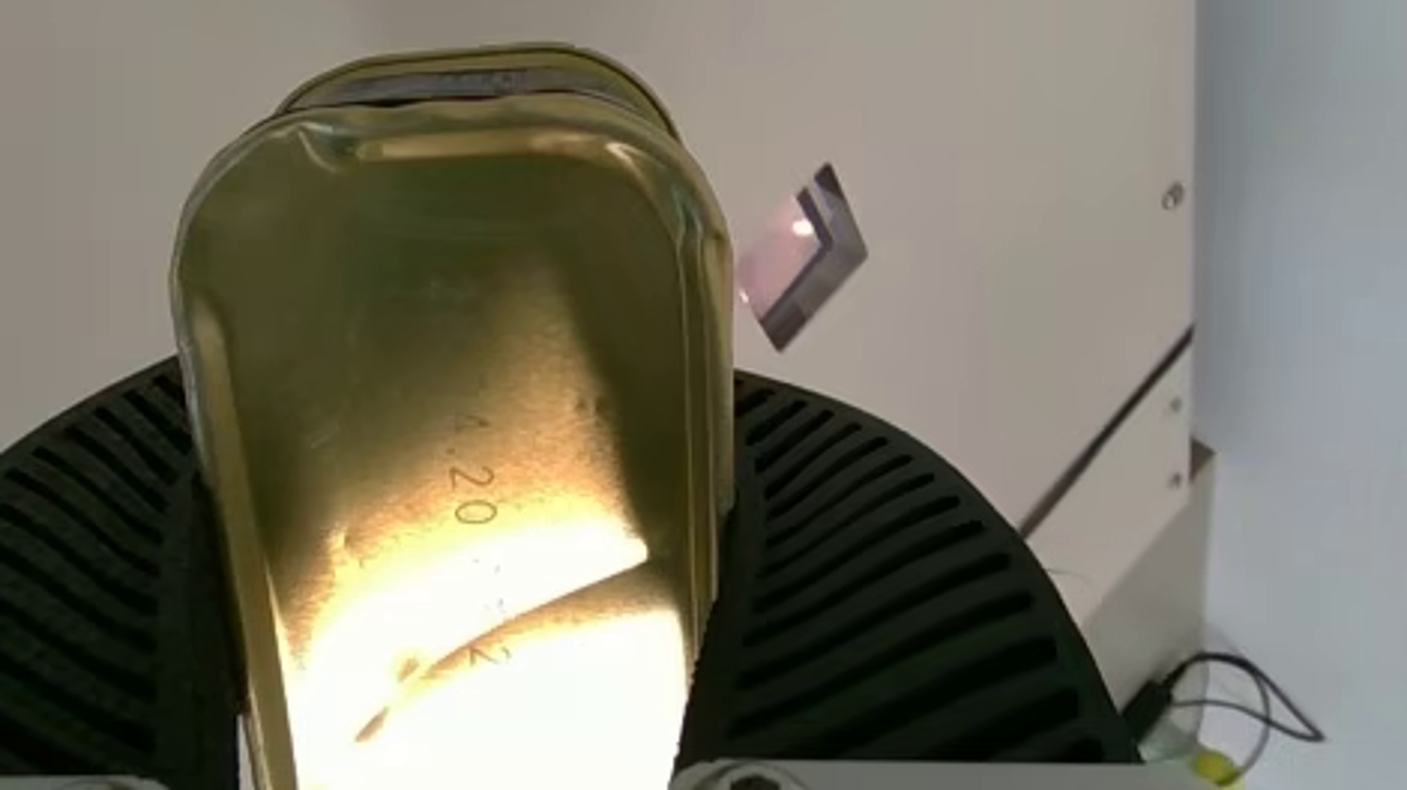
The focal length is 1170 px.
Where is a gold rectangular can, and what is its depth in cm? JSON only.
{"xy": [459, 285], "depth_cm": 10.0}
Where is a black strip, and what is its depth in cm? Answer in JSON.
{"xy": [1070, 474], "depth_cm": 73.1}
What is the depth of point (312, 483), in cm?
10.4
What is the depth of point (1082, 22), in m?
0.455
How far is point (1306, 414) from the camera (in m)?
0.771
